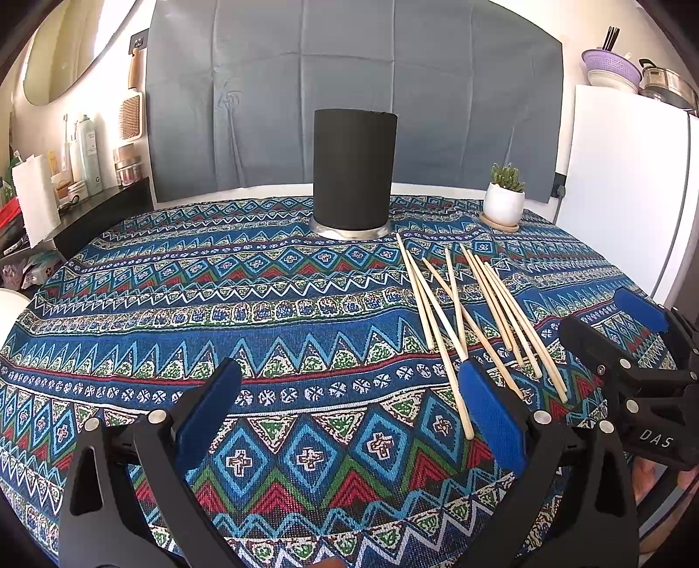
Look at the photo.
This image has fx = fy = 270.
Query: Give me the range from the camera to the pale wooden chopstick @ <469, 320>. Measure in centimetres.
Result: 20.9 centimetres
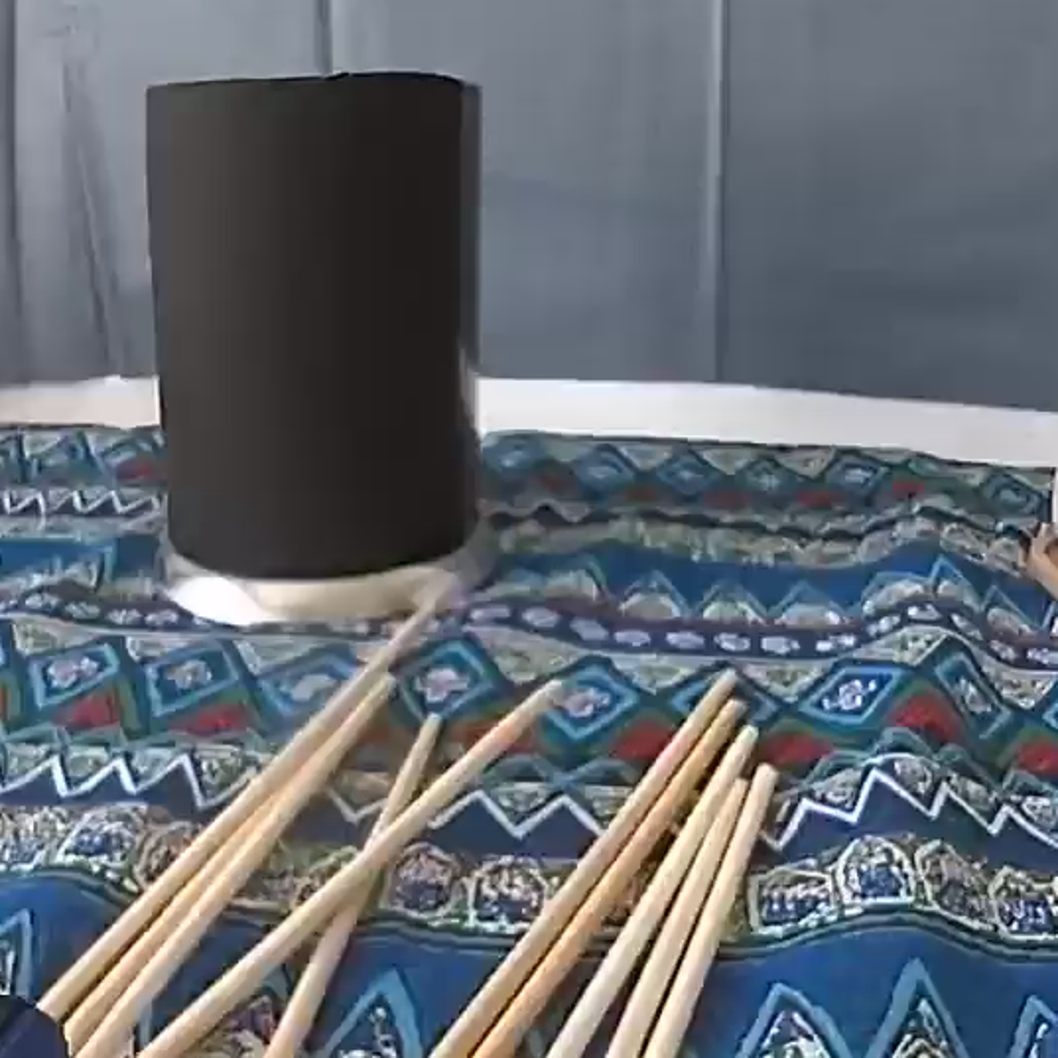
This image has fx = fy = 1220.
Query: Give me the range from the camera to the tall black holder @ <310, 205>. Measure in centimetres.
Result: 32.1 centimetres
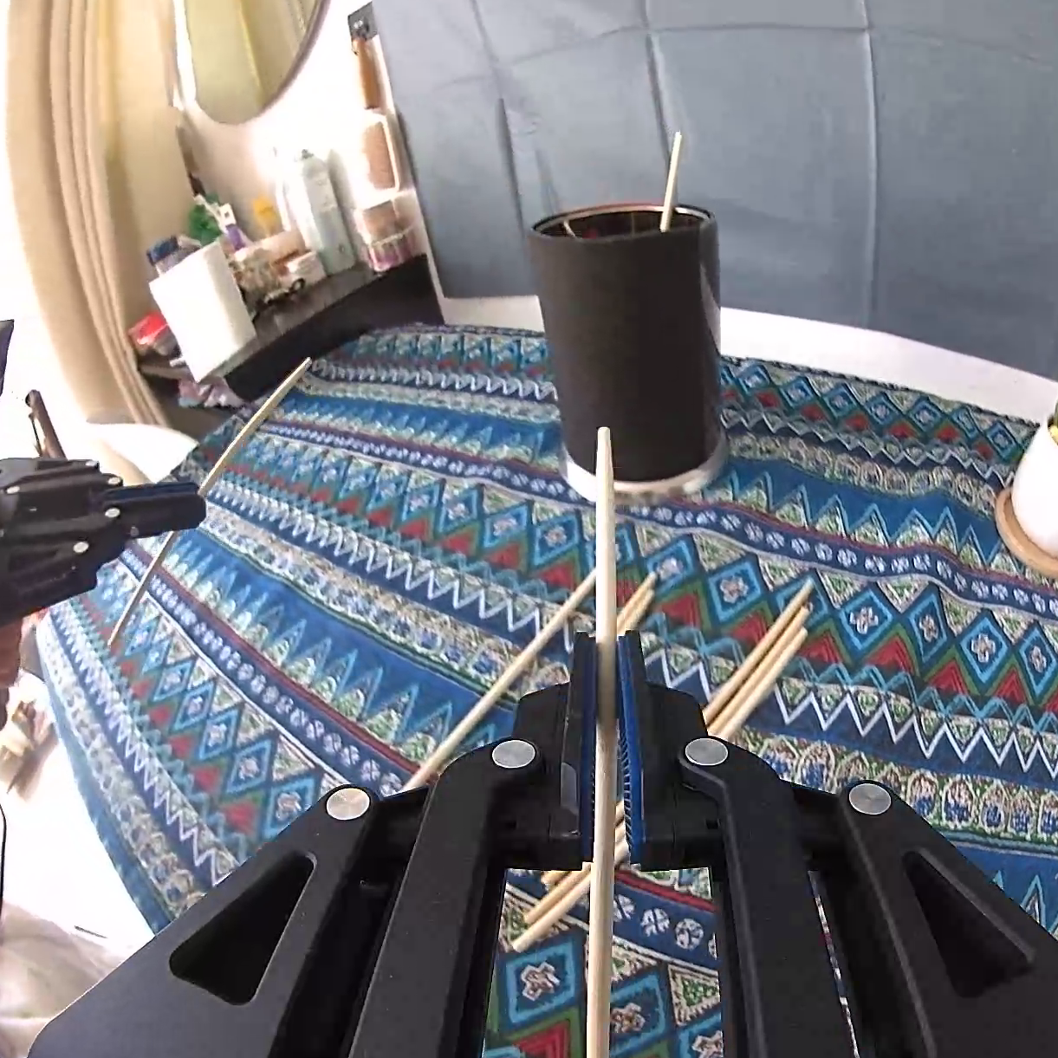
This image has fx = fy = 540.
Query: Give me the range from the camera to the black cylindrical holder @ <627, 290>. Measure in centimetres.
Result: 24.7 centimetres
